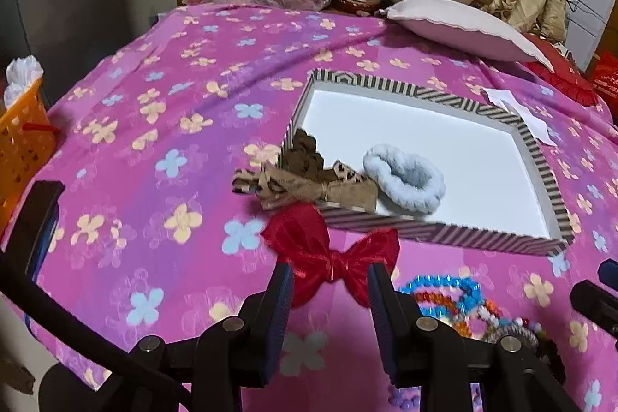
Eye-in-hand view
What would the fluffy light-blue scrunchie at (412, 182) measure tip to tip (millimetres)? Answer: 82 mm
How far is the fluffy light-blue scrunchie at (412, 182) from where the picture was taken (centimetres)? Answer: 26.5 cm
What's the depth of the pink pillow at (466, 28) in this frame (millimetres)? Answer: 470 mm
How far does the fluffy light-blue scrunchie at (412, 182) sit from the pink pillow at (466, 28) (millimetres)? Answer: 447 mm
